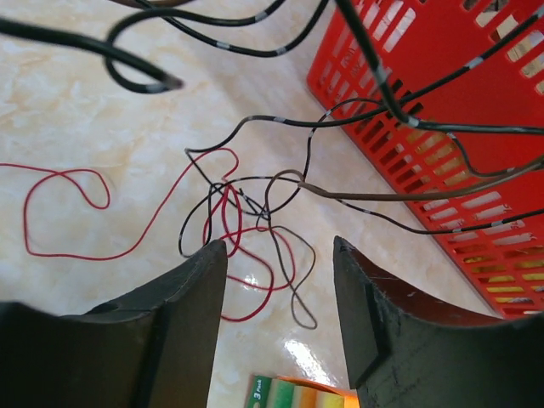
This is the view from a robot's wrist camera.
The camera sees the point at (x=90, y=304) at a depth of twenty-five centimetres.
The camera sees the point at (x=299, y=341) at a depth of thirty centimetres.
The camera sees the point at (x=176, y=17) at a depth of thirty-eight centimetres.
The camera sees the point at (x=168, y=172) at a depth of thirty-one centimetres.
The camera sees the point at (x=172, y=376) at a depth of eight centimetres.
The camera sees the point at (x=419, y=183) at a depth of thirty-seven centimetres.
